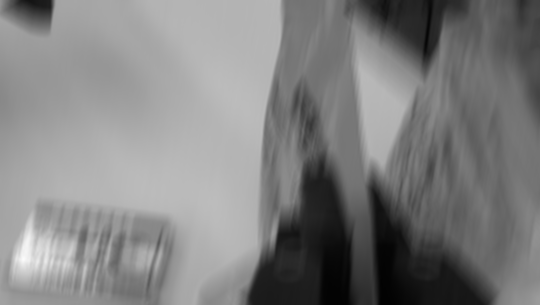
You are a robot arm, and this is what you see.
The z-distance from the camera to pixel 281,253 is 7 centimeters.
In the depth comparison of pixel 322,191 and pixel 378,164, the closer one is pixel 322,191.
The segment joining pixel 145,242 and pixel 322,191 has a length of 29 centimeters.
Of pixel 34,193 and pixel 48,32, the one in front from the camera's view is pixel 34,193.
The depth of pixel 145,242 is 34 centimeters.
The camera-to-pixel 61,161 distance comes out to 41 centimeters.
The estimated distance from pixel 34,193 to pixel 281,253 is 39 centimeters.
